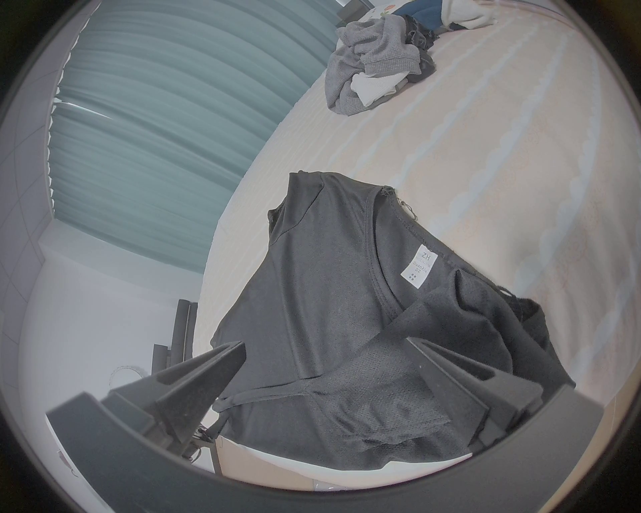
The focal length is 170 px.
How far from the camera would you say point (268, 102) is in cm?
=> Point (268, 102) appears at a camera distance of 101.6 centimeters.
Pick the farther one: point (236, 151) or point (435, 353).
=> Between point (236, 151) and point (435, 353), the greater distance from the camera belongs to point (236, 151).
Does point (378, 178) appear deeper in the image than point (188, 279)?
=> No.
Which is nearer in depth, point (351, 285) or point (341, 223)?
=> Of point (351, 285) and point (341, 223), the one in front from the camera's view is point (351, 285).
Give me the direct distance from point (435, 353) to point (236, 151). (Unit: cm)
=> As the crow flies, point (435, 353) to point (236, 151) is 168.2 centimeters.
